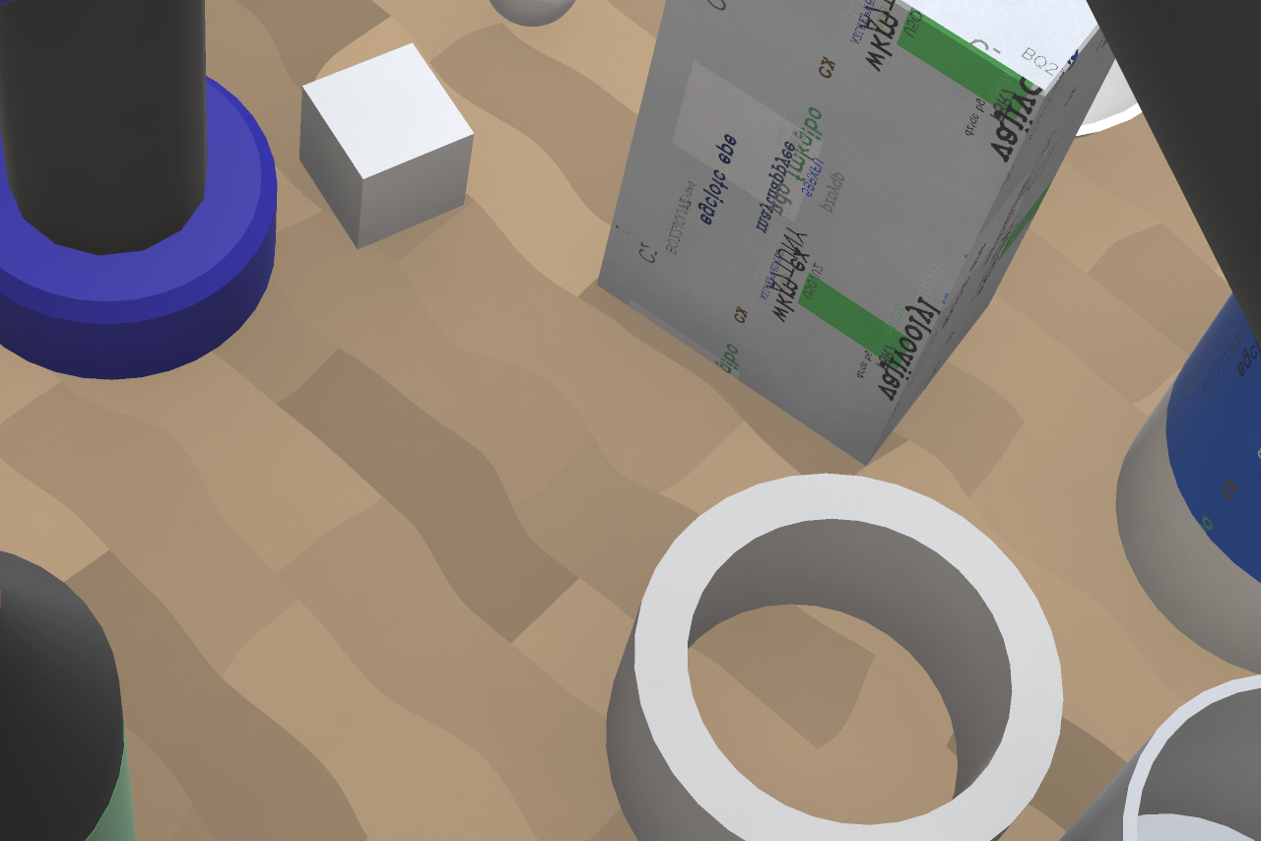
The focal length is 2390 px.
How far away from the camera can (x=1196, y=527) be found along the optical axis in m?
0.590

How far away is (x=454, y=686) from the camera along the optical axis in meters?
0.582

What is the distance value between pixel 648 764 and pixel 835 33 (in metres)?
0.168

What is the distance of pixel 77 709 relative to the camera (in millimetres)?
418

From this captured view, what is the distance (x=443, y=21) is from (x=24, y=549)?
0.655 ft

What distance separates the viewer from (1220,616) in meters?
0.603

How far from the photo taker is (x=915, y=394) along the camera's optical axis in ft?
2.066

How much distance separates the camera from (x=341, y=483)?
605 mm

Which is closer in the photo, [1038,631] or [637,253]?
[1038,631]

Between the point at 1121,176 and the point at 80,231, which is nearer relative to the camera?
the point at 80,231

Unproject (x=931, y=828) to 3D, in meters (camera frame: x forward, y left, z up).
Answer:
(0.530, -0.067, -0.091)

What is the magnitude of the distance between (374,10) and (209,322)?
0.126 m

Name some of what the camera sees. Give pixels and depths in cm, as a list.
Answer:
- cube (384, 145): 61.8 cm

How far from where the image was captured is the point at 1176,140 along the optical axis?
14.1 centimetres

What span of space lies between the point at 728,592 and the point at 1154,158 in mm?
208

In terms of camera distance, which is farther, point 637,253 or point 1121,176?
point 1121,176

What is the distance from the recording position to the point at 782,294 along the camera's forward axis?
0.596 m

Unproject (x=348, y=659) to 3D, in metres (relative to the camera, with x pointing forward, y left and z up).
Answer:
(0.582, 0.069, -0.058)
